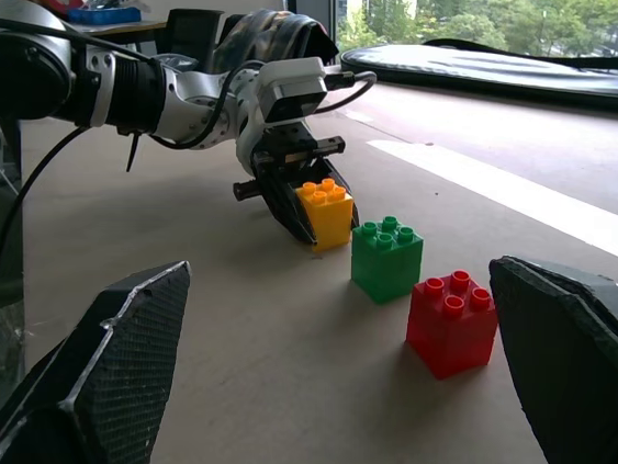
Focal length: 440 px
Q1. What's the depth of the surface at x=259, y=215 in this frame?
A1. 14 in

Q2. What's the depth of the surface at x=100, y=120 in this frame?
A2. 13 in

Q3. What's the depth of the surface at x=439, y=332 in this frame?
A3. 8 in

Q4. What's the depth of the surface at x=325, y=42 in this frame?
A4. 38 in

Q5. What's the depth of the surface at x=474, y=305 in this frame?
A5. 8 in

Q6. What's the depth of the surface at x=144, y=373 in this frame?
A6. 3 in

